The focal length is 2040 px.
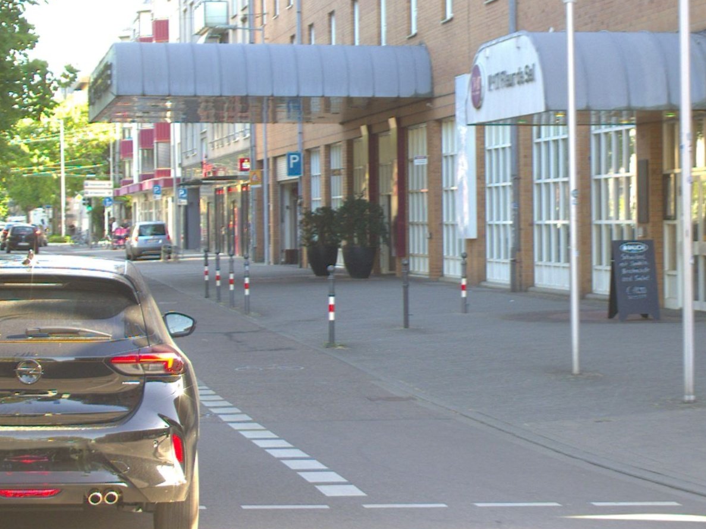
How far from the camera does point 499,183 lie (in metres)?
43.7

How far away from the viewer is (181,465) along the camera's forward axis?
9.43m

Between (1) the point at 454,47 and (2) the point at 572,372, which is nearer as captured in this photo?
(2) the point at 572,372

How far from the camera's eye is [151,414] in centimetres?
942

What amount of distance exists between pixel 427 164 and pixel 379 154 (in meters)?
7.15

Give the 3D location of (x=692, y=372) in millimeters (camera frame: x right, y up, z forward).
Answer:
(3303, -1049, 19854)

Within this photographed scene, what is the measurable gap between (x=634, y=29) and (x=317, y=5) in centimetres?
3388

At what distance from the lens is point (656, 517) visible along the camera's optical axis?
1161 centimetres

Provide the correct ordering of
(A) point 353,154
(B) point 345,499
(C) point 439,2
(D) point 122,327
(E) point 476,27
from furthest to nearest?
1. (A) point 353,154
2. (C) point 439,2
3. (E) point 476,27
4. (B) point 345,499
5. (D) point 122,327

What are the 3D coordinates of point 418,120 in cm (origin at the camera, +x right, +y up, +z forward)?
(166, 361, 5146)

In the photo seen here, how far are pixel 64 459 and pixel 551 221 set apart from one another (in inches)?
1229

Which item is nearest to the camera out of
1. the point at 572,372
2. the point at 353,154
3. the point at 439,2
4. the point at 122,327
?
the point at 122,327

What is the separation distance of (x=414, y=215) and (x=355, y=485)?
3899 cm

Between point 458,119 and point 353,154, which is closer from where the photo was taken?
point 458,119

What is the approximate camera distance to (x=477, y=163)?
4654 centimetres

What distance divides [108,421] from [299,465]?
14.5 ft

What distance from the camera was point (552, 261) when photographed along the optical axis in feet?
131

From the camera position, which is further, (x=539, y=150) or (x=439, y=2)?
(x=439, y=2)

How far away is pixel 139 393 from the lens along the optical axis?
944cm

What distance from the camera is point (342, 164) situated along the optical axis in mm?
63060

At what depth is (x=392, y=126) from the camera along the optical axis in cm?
5526

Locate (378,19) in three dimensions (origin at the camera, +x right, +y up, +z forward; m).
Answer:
(0.74, 6.94, 58.09)

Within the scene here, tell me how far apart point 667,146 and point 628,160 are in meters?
3.23
